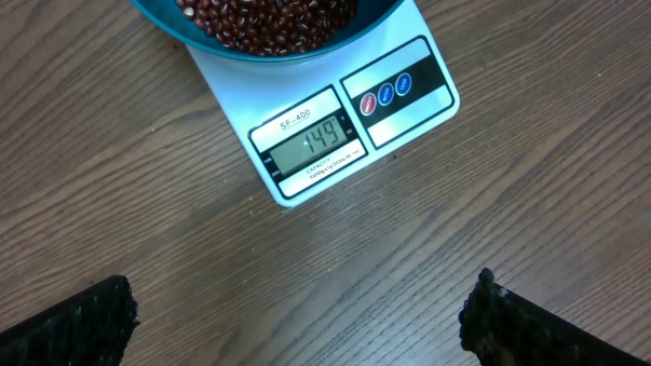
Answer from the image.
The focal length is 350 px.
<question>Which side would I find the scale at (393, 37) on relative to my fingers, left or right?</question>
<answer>Right.</answer>
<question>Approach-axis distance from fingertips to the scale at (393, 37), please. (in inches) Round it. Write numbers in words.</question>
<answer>Seven inches.</answer>
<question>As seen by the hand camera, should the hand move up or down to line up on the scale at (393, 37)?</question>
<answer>Up.</answer>
